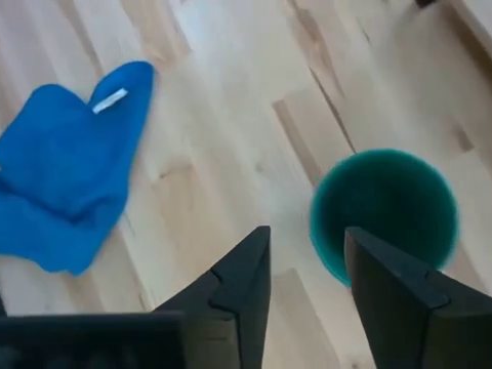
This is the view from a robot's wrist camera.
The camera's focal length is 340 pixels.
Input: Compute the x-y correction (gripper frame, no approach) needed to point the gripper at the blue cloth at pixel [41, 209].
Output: Left by 22.6 centimeters / down by 6.9 centimeters.
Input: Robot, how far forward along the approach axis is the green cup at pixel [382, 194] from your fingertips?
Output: 13.5 centimeters.
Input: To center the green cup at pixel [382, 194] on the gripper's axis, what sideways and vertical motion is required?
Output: Right by 6.3 centimeters / down by 4.0 centimeters.
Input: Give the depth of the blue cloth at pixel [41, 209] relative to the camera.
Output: 29.3 centimeters.
